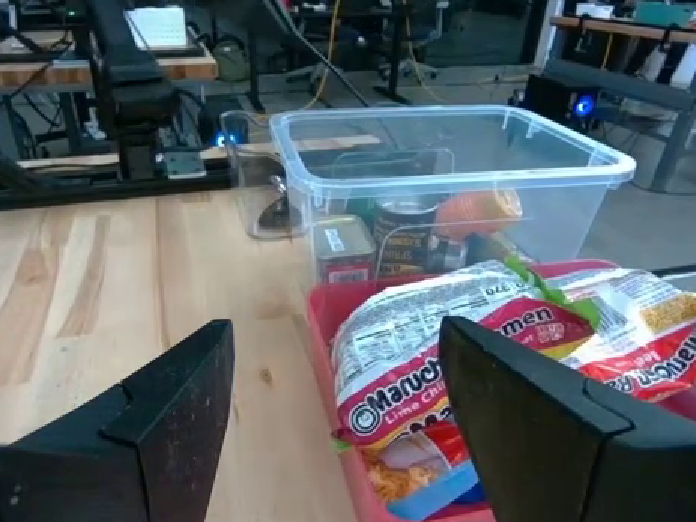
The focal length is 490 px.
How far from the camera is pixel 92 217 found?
57.9 cm

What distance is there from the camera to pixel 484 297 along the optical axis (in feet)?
0.860

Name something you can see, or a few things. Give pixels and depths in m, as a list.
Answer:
- pink bin (334,355): 0.277 m
- can (402,233): 0.366 m

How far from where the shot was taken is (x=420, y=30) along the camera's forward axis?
192.52 inches

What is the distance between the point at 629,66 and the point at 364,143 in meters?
3.689

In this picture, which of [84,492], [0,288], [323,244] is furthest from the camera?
[0,288]

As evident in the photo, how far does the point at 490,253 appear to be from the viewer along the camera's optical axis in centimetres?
39.5

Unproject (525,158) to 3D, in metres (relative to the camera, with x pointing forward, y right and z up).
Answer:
(0.486, 0.168, 0.098)

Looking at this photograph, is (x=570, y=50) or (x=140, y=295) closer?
(x=140, y=295)

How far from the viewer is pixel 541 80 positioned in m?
3.458

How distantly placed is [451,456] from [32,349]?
0.330 meters

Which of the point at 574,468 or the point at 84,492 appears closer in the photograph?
the point at 84,492

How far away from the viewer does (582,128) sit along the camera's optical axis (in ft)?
11.097

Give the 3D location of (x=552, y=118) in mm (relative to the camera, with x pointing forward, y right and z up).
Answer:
(3392, 1350, 950)

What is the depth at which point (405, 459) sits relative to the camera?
26.2cm

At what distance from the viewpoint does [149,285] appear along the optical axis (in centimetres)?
46.4

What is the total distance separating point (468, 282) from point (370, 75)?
4.979 meters

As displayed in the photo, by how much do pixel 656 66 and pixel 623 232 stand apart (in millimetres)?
1503
